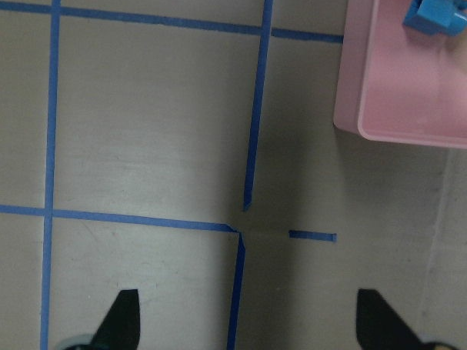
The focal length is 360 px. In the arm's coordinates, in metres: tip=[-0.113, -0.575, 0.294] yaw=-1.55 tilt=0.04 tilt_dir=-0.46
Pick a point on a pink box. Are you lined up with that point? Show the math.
Pink box: at (402, 88)
Going straight down, the gripper lands at: (230, 192)
Offset right in the picture ≈ 0.218 m
Offset up in the picture ≈ 0.127 m
Picture right, in the arm's axes = (cos(yaw), sin(yaw)) = (cos(-1.55), sin(-1.55)) = (0.021, -1.000)
Picture up, in the arm's axes = (-sin(yaw), cos(yaw)) = (1.000, 0.021)
Move = offset right × picture right + offset up × picture up = 0.218 × (0.021, -1.000) + 0.127 × (1.000, 0.021) = (0.132, -0.215) m
New position = tip + move = (-0.113, -0.575) + (0.132, -0.215) = (0.019, -0.790) m
Length of the move = √(0.132² + (-0.215)²) = 0.252 m
Lined up (within 0.02 m)? 0.252 ≥ 0.02, so no
